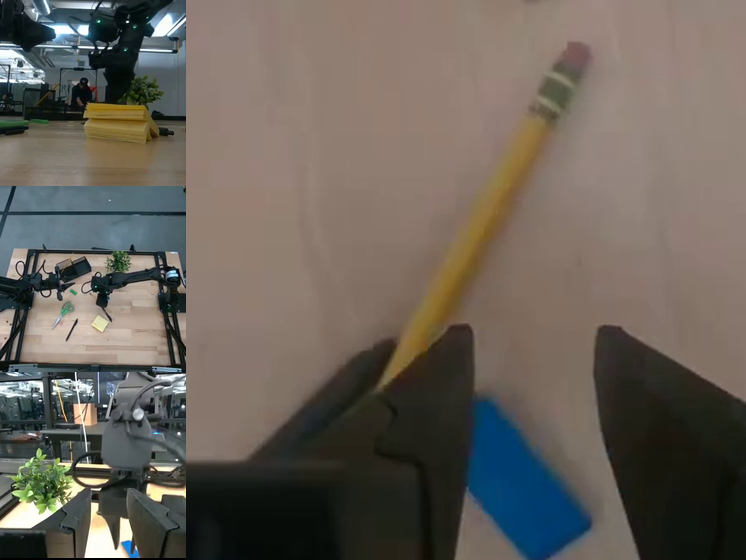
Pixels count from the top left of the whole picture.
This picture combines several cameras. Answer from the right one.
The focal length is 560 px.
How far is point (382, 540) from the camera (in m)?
0.046
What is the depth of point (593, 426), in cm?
15.0
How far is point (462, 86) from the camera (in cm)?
14.6
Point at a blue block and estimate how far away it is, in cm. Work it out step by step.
Position in the image: (523, 501)
Edge pixels: (479, 508), (541, 457)
Size in pixels = sqrt((541 - 479)**2 + (508 - 457)**2) = 80 px
Real size ~ 2.1 cm
Distance = focal length * real size / size in pixels = 560 * 2.1 / 80 = 14.7 cm
